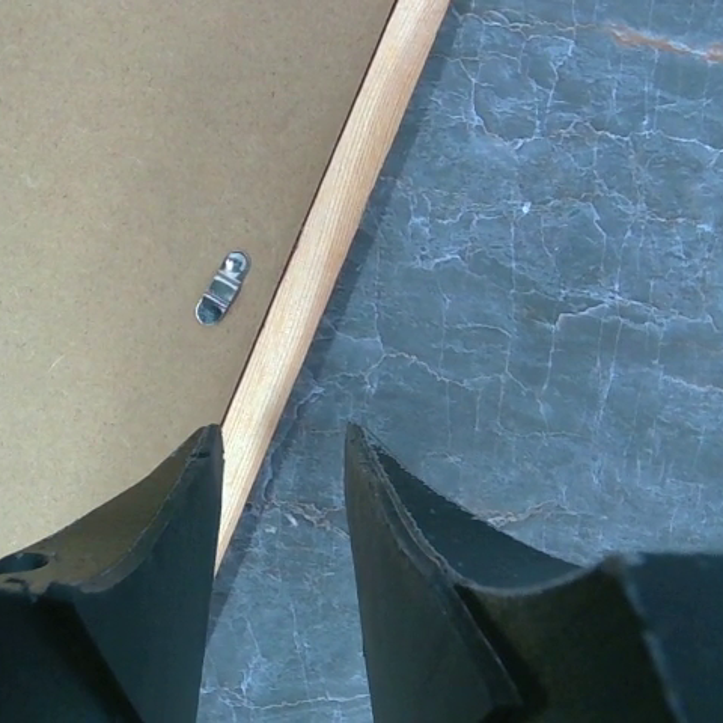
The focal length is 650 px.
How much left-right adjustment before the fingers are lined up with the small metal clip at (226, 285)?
left 1.7 centimetres
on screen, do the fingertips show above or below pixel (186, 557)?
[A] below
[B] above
B
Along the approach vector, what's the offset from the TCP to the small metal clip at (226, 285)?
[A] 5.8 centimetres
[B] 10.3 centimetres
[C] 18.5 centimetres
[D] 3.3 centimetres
A
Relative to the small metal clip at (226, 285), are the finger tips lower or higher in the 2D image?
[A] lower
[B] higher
A
